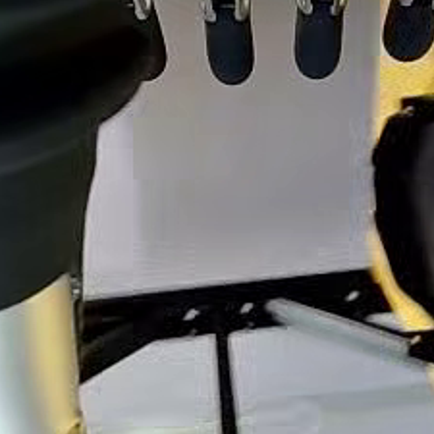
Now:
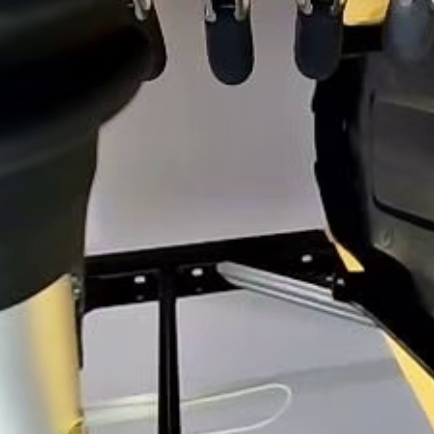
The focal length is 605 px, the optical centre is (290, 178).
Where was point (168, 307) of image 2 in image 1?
[222, 344]
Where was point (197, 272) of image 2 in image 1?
[245, 309]
